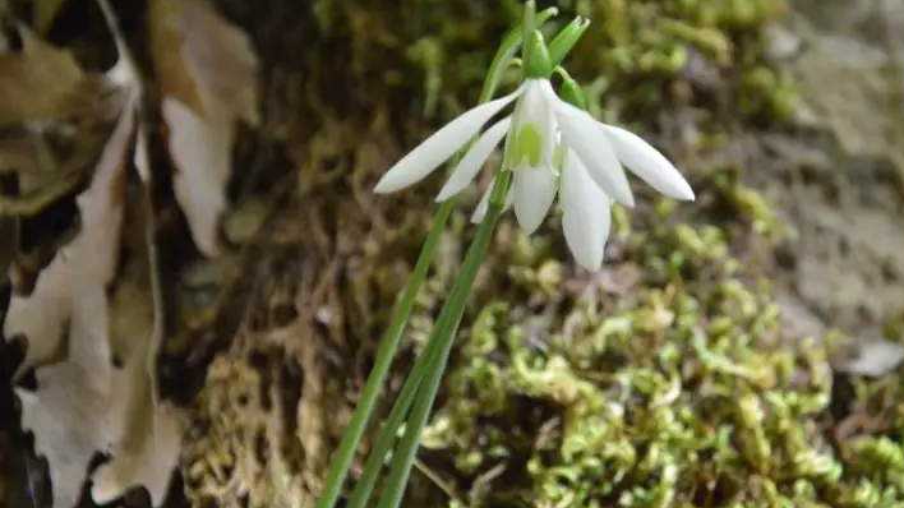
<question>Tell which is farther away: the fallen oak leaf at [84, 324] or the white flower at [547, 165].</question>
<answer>the fallen oak leaf</answer>
